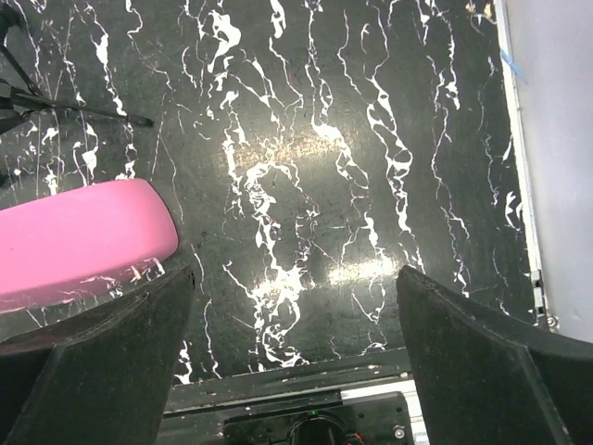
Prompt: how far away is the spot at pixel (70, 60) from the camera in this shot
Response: roughly 363mm

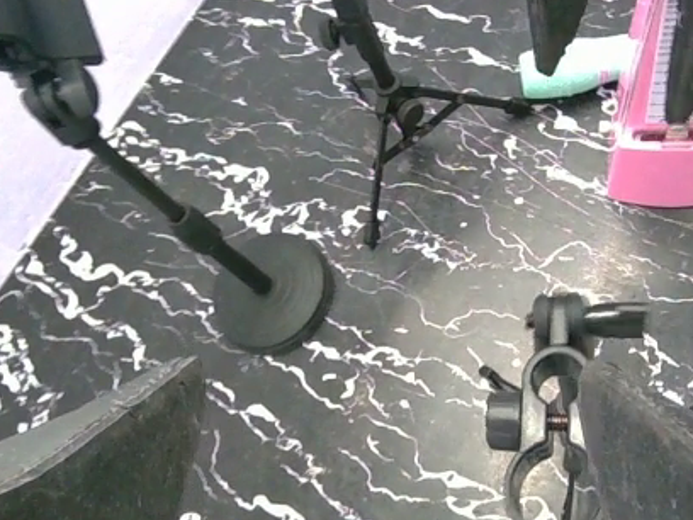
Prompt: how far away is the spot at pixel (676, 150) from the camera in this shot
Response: roughly 443mm

